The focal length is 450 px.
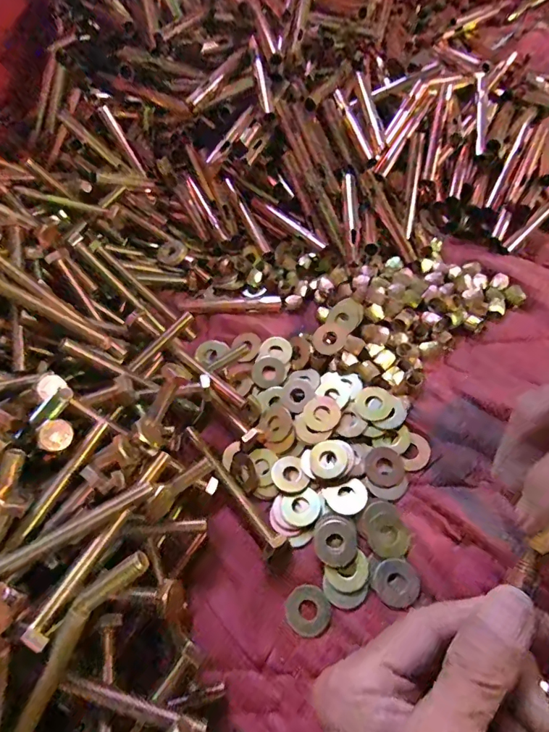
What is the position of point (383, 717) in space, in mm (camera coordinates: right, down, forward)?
(40, 130, 167)

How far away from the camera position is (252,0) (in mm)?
383

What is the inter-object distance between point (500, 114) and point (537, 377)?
254mm

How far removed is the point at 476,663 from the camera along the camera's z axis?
164 millimetres

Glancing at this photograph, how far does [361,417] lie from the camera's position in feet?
0.97

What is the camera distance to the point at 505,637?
0.552 ft

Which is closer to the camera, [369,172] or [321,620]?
[321,620]

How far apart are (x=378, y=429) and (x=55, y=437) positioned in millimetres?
190

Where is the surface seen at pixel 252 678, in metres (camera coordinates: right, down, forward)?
(-0.011, 0.162, 0.233)

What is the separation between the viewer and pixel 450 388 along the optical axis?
0.31m

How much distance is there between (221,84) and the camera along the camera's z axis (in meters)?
0.38

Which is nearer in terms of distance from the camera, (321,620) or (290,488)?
(321,620)

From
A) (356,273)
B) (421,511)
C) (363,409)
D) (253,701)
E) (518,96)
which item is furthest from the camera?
(518,96)

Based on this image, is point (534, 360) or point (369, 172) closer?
point (534, 360)

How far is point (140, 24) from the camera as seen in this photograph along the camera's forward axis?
1.224 feet

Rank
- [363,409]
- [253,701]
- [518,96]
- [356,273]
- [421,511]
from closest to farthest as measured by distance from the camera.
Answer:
1. [253,701]
2. [421,511]
3. [363,409]
4. [356,273]
5. [518,96]

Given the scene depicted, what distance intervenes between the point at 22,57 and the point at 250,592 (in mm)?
467

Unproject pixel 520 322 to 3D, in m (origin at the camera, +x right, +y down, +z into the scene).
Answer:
(0.176, -0.031, 0.322)

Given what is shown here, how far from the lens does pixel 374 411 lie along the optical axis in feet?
0.97

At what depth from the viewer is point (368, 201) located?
0.37 m

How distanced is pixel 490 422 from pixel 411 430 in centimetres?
5.2

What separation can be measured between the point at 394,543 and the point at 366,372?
10.9 cm

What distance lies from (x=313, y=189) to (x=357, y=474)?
22.8 cm
